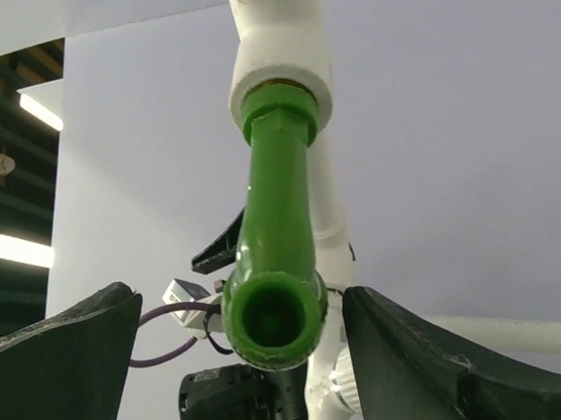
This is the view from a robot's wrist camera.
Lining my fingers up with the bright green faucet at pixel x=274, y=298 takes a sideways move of 0.9 cm right.
